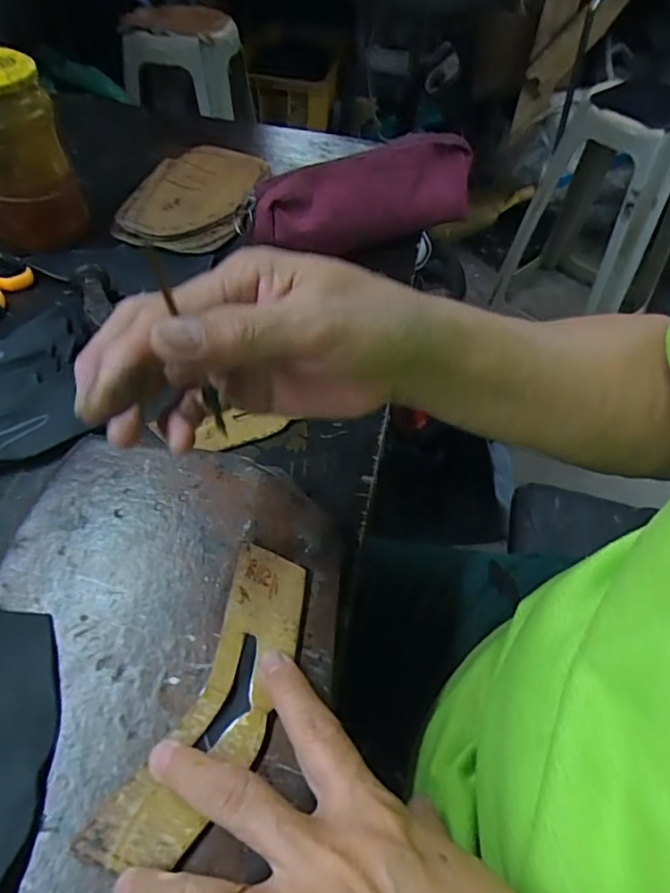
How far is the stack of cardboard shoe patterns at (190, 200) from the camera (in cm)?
53.9
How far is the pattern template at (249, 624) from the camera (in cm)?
24.8
